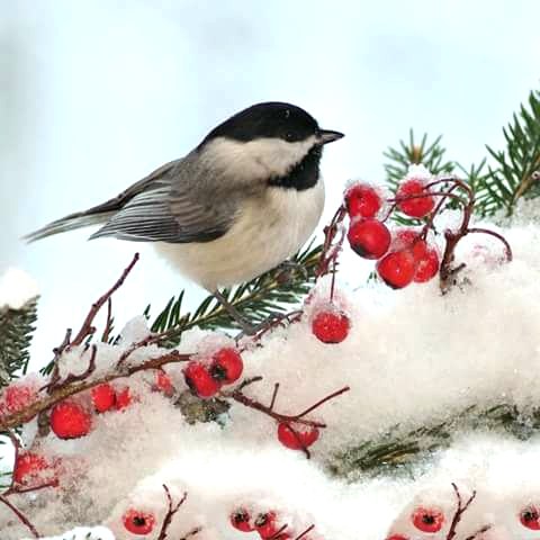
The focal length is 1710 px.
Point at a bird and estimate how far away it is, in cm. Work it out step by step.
Location: (225, 200)
Edge pixels: (27, 241), (342, 135)
Apparent size = sqrt((342 - 27)^2 + (241 - 135)^2) = 332 px
Actual size ≈ 12.2 cm
Distance from the camera = focal length * actual size / apparent size = 1710 * 12.2 / 332 = 62.8 cm
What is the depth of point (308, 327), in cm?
43.3
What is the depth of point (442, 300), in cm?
43.2
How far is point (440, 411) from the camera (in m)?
0.427
